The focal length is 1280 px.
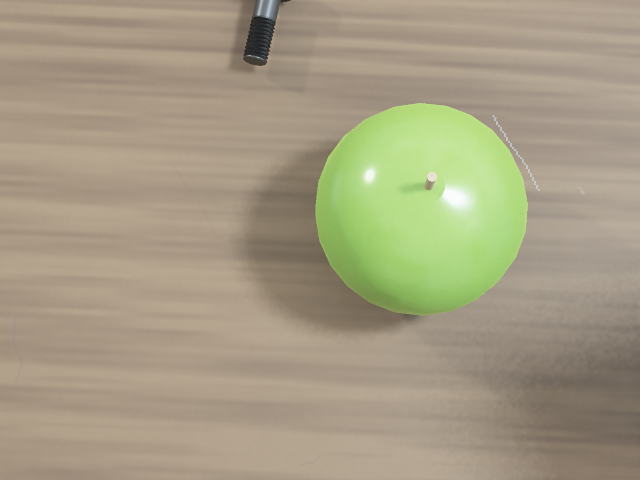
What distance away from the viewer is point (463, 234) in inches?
13.68

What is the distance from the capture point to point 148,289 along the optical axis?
39.8 cm

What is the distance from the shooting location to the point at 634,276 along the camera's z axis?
1.311ft

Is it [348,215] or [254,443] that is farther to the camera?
[254,443]

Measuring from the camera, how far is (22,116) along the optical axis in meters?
0.409

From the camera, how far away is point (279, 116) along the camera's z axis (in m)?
0.410

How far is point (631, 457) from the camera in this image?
0.388 meters

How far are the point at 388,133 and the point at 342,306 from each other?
67 mm

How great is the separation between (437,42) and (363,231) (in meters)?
0.092

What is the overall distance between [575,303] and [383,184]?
0.086 meters

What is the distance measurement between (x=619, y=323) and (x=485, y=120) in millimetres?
76

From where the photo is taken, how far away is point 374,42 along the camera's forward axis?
0.415 meters

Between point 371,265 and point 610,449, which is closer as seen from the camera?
point 371,265

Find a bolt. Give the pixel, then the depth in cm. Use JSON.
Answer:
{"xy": [261, 31], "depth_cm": 40.4}

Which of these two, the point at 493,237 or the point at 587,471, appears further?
the point at 587,471

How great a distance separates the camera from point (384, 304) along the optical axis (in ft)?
1.202

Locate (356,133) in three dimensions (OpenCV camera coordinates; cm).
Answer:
(1.0, -3.0, 36.3)

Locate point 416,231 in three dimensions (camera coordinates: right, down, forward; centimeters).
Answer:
(2.6, -0.2, 34.6)
